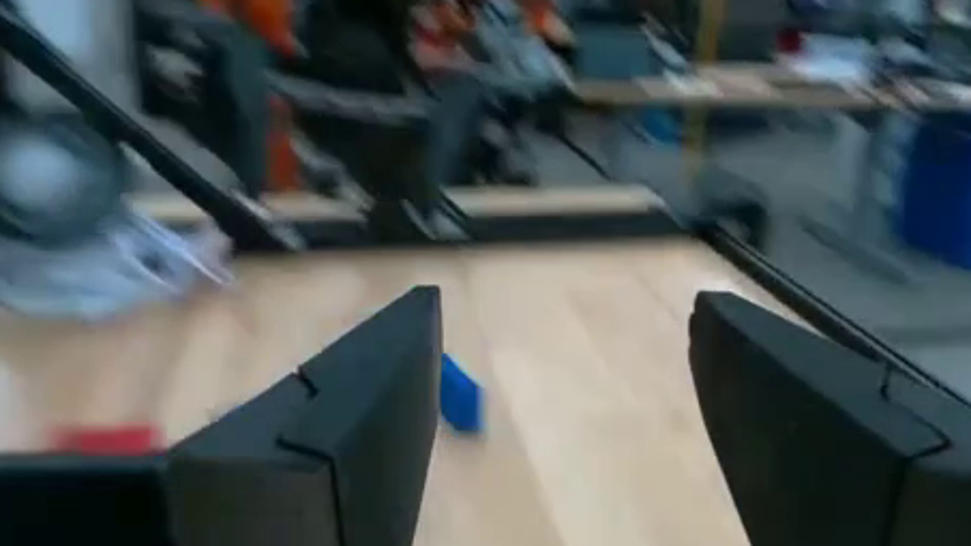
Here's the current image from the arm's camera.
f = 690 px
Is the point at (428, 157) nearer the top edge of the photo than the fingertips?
Yes.
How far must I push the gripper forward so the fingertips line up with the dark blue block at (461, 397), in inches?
11.1 in.
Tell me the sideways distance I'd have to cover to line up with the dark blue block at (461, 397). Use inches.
1.3 in to the left.
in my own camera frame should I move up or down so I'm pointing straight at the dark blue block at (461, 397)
Down.
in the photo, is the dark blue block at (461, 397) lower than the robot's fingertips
Yes.
